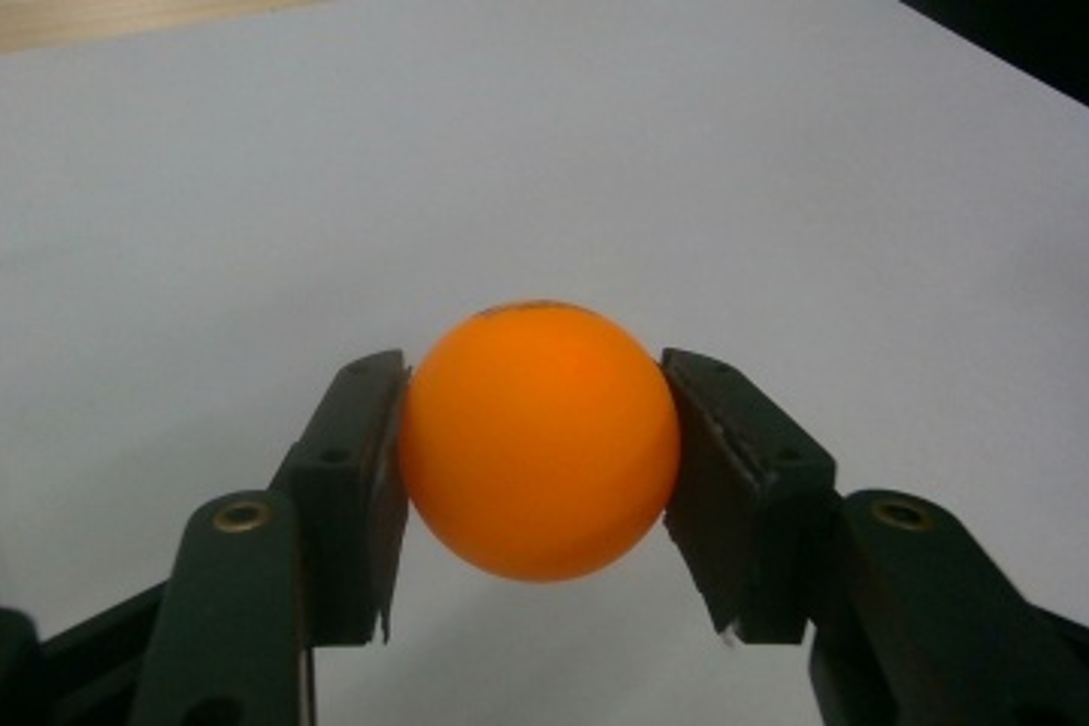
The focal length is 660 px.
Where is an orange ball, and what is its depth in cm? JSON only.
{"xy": [536, 437], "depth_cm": 7.0}
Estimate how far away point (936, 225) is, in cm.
29.8
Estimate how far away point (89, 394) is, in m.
0.187
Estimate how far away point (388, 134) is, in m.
0.276
